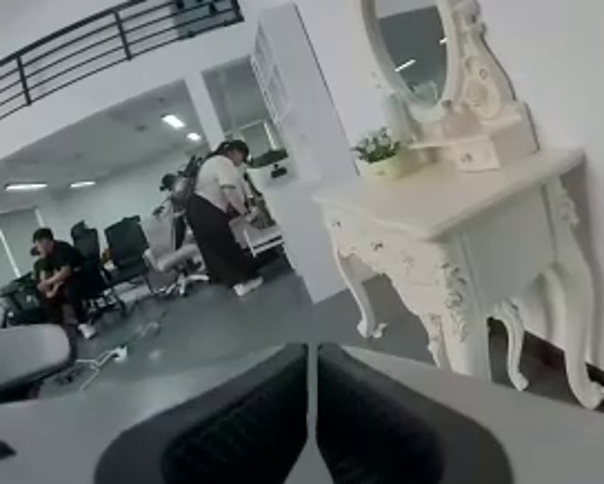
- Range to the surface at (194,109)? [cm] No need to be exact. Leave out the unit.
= 417
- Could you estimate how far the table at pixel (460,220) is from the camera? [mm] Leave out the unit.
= 562
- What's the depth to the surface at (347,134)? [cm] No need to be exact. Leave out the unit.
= 205
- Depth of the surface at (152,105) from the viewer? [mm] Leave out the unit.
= 4198
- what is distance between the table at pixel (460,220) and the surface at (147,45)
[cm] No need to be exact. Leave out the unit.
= 469
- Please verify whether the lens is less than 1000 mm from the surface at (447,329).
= yes
